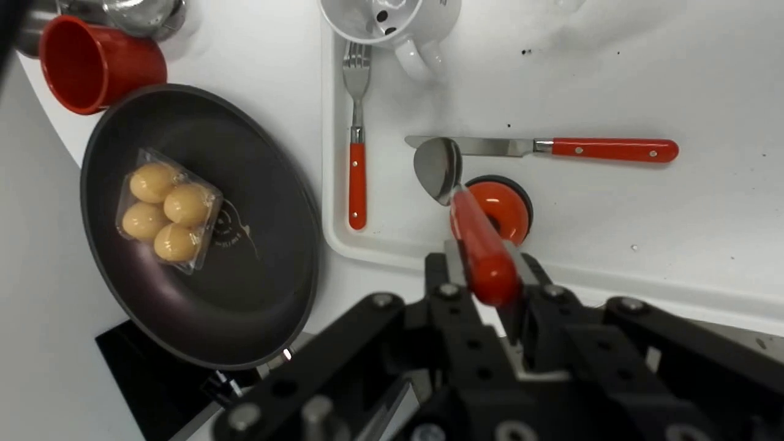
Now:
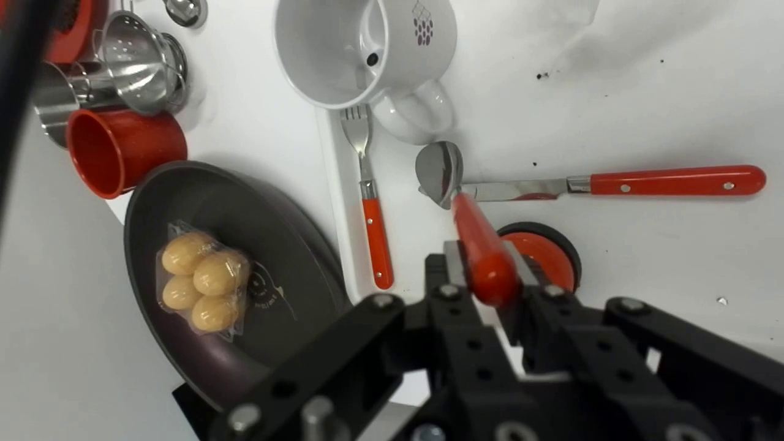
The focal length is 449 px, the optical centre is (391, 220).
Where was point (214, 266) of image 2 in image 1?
[187, 194]
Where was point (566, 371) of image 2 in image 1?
on the gripper
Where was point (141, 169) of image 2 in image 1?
[121, 88]
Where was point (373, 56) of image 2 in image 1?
[384, 13]
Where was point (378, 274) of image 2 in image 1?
[354, 214]
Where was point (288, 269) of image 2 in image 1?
[260, 207]
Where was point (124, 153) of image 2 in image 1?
[110, 68]
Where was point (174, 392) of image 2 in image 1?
[98, 337]
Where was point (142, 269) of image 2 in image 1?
[94, 198]
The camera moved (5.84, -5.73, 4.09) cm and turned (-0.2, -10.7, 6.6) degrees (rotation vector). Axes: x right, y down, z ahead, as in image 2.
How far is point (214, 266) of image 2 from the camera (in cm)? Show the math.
Same point in image 1: (187, 194)
Lens distortion: small
Without the rotation = (187, 194) rotated by (0.2, 10.7, -6.6) degrees = (280, 212)
Shift in x = 280 - 214 = 66 px
Pixels from centre = 280 - 391 = -111 px
Depth = (focal length * move right - pixels from centre * move ahead) / shift = (449 * 5.84 - (-111) * 4.09) / 66 = (2622.16 - (-453.99)) / 66 = 3076.15 / 66 = 46.6 cm
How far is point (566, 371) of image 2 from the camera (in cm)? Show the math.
Same point in image 1: it moves with the camera, so can't triangulate
Estimated depth: about 10.4 cm
